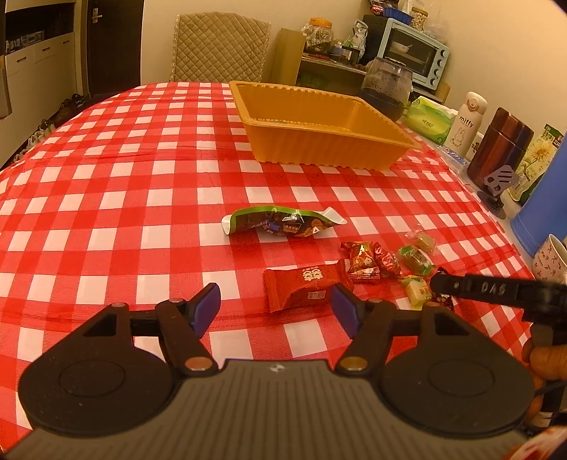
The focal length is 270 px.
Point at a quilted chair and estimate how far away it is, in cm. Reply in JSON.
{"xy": [220, 53], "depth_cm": 99.5}
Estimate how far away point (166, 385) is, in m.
0.049
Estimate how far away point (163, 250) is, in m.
0.219
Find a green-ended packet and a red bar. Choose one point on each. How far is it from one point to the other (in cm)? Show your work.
Green-ended packet: pixel (280, 225), depth ≈ 24.1 cm
Red bar: pixel (307, 288), depth ≈ 18.7 cm
Gap across the image ≈ 5.0 cm
Depth gap = 24.1 − 18.7 = 5.4 cm
Straight-line distance = √(gap across the image² + depth gap²) = √(5.0² + 5.4²) = 7.4 cm
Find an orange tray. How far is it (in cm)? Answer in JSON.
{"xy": [330, 149], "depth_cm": 33.8}
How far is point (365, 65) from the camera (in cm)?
113.7
